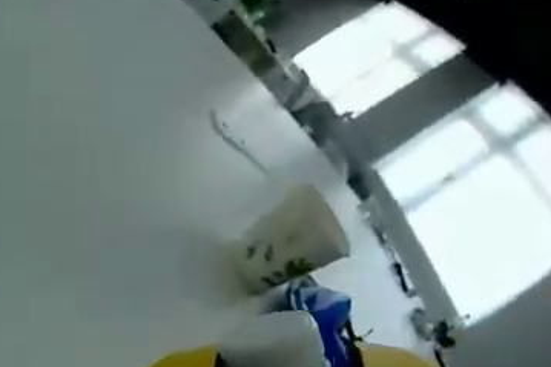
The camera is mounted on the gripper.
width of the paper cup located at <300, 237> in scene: 56 mm
